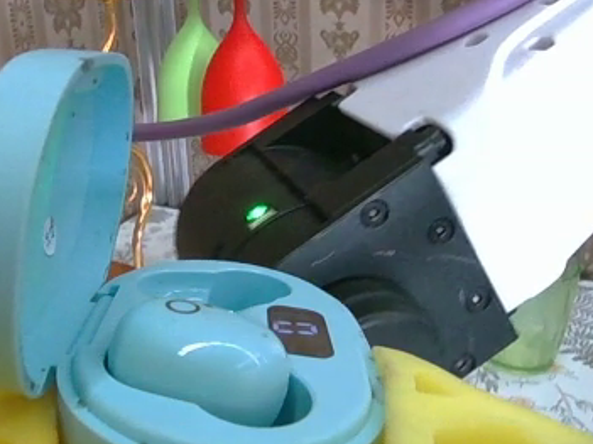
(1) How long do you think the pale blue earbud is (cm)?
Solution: 2.1 centimeters.
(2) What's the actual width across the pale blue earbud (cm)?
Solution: 1.1 centimeters.
